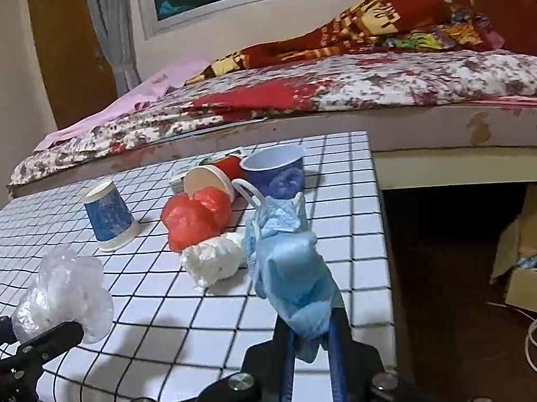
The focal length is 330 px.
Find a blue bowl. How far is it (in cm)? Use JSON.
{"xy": [273, 169], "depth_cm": 38.2}
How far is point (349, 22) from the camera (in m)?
1.401
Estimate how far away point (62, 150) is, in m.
0.756
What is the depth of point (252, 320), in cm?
25.4
